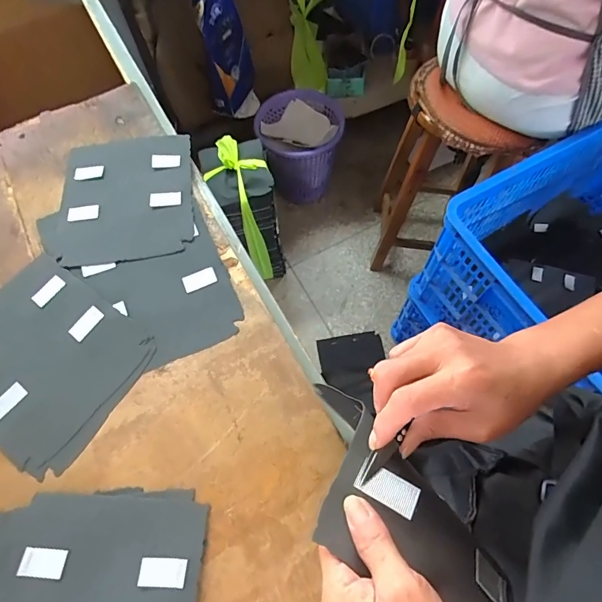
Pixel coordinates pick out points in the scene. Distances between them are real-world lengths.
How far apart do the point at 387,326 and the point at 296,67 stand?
1.13 m

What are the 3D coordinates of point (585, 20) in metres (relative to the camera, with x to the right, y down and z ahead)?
(0.412, -0.406, 0.565)

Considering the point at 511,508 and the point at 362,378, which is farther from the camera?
the point at 362,378

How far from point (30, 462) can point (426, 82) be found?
919 millimetres

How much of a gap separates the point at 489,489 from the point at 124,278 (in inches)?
16.73

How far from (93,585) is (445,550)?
0.28m

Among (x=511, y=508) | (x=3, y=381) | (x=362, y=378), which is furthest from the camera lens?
(x=362, y=378)

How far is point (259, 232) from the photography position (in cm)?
108.1

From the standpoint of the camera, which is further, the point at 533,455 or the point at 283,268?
the point at 283,268

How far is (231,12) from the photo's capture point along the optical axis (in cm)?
119.6

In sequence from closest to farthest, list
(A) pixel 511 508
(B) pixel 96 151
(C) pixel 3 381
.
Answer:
1. (A) pixel 511 508
2. (C) pixel 3 381
3. (B) pixel 96 151

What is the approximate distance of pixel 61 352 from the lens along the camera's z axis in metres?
0.41

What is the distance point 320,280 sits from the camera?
1317 mm

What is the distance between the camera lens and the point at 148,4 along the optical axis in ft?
4.28

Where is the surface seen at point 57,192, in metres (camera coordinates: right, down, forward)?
(-0.323, -0.144, 0.518)

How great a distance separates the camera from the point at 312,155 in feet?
3.91

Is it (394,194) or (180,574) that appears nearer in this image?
(180,574)

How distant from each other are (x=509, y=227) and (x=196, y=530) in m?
0.90

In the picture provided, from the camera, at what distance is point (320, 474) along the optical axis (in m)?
0.36

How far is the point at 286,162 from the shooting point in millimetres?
1253

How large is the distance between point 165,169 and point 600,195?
1.05 meters

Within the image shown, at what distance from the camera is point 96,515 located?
347 mm

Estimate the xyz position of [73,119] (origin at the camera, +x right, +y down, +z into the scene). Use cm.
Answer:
(-34.0, -27.2, 58.3)
